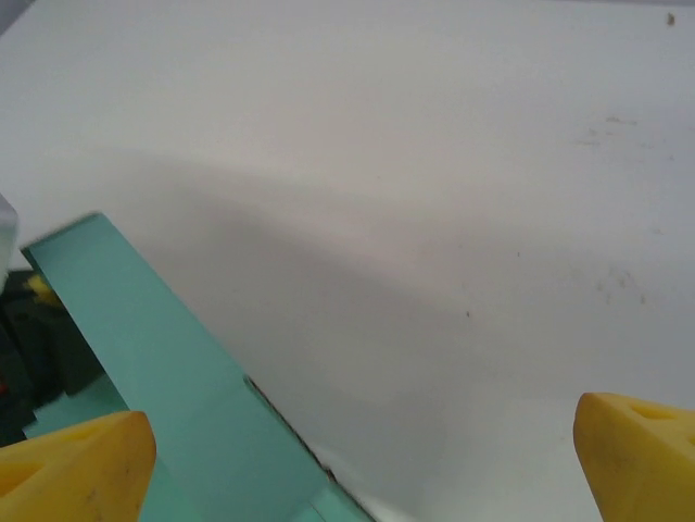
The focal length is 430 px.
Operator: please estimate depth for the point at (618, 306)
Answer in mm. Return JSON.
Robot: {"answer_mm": 260}
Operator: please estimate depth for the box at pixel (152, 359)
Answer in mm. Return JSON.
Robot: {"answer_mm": 168}
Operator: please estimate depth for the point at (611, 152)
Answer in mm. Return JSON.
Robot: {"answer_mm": 309}
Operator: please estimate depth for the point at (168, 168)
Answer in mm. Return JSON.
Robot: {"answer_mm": 386}
